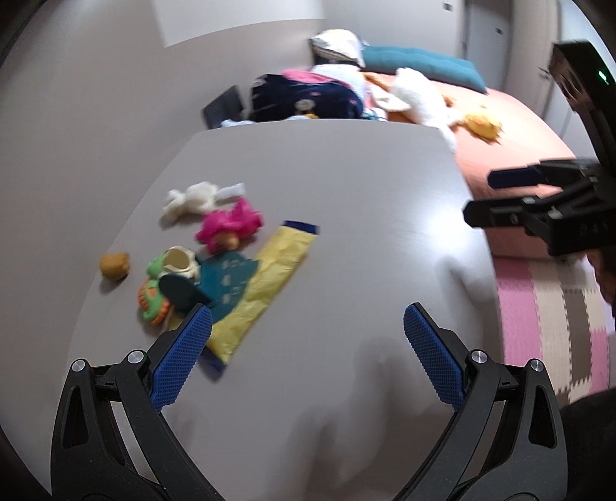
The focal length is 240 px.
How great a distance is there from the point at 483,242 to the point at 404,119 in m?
0.884

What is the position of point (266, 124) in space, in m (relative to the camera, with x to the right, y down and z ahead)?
(-0.079, -0.226, 0.398)

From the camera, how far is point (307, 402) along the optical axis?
14.7cm

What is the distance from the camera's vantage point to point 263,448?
12.6 cm

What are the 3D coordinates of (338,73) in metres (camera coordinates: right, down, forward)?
(0.139, -0.801, 0.887)

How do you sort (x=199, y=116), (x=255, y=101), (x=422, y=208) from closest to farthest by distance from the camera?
(x=422, y=208) < (x=199, y=116) < (x=255, y=101)

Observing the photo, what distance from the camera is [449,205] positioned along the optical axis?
0.237 metres

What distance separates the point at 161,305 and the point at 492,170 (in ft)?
1.066

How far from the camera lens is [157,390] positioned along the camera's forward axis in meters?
0.055

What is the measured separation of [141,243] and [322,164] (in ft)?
0.872

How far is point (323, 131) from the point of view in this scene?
0.354 m

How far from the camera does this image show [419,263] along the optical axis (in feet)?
0.662

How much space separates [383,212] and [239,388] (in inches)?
8.46

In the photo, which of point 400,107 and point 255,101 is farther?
point 400,107

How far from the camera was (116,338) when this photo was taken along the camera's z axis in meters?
0.185

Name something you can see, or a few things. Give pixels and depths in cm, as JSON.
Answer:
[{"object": "white crumpled tissue", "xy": [193, 199], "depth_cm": 25.7}, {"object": "table among small toys", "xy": [227, 227], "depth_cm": 20.8}, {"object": "yellow wrapper", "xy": [270, 285], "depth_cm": 19.2}]

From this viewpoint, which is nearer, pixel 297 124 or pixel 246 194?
pixel 246 194

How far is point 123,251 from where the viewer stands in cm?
25.8
